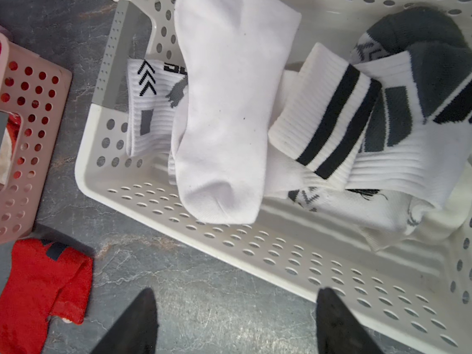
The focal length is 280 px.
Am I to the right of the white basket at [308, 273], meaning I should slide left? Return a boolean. false
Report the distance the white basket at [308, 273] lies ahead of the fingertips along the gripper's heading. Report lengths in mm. 69
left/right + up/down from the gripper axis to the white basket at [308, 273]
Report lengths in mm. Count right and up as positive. [48, -64]
